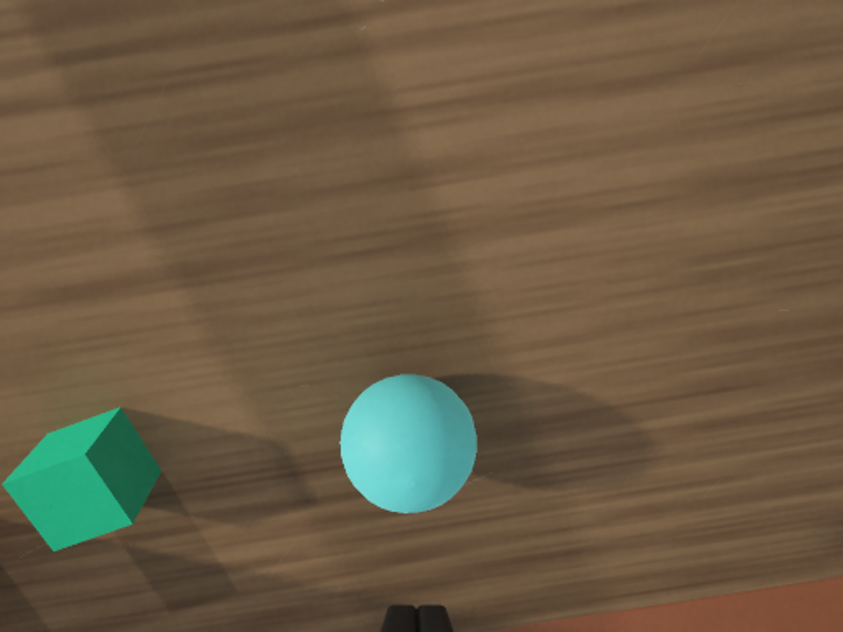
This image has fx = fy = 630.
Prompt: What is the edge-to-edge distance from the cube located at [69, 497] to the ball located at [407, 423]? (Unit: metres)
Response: 0.064

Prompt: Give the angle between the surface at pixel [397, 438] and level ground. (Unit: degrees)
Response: 37

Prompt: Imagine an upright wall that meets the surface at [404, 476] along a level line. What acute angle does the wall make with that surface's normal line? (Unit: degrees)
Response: 9

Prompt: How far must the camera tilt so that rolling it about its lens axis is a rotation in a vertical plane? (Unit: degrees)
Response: 68

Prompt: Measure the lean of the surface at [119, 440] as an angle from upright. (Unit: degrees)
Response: 0

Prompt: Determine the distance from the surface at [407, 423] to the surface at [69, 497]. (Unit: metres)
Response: 0.099

